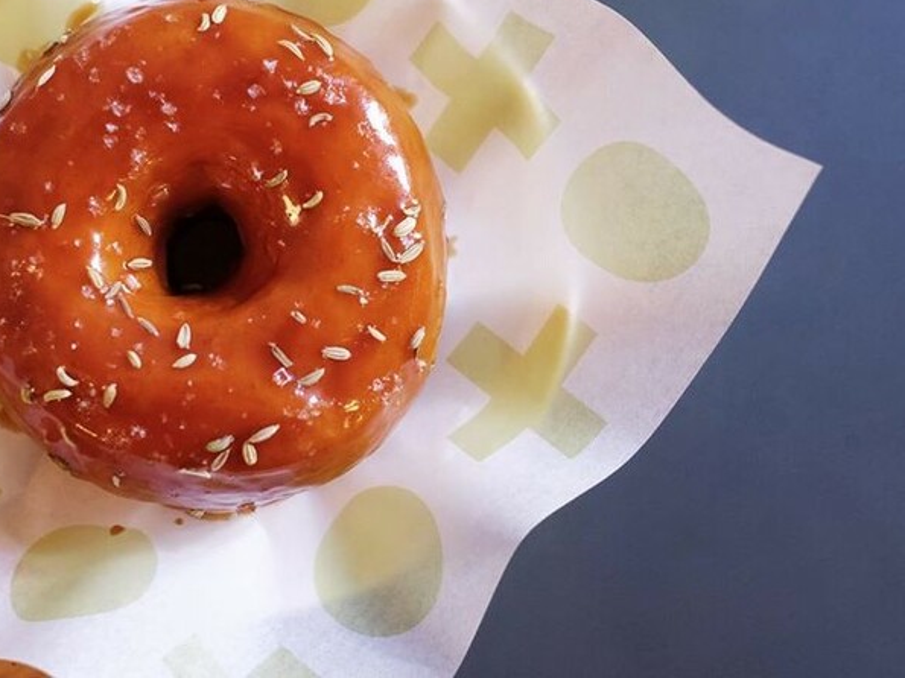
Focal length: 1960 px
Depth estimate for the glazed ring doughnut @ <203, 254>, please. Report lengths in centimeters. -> About 38.4 centimeters.
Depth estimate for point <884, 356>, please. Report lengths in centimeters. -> About 41.2 centimeters.
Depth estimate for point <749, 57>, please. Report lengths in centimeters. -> About 41.3 centimeters.
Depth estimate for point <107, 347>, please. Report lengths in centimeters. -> About 35.2 centimeters.
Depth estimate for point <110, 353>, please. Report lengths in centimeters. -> About 35.2 centimeters.
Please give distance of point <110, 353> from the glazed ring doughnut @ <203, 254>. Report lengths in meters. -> About 0.039 meters.
